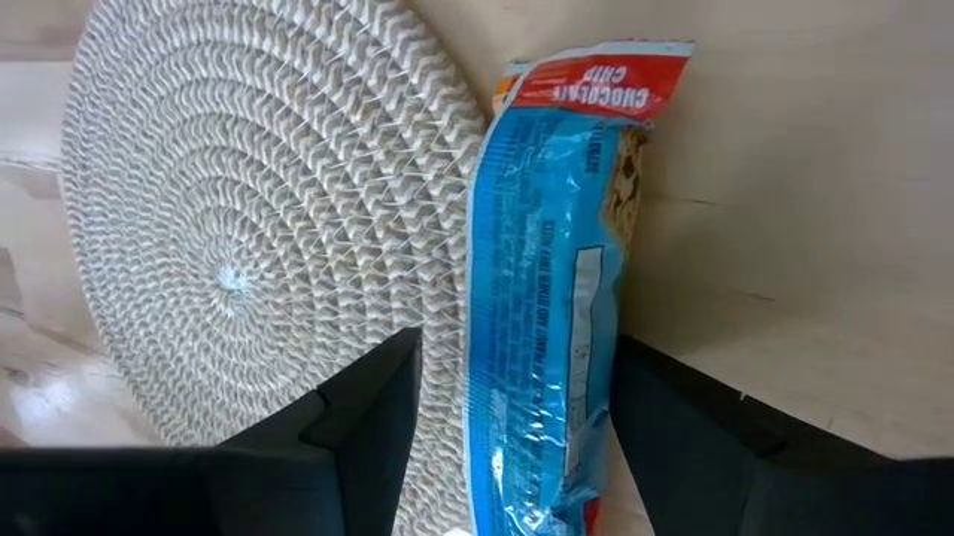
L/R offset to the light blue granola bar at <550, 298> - right by 2 millimeters
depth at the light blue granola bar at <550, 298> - 82 millimeters
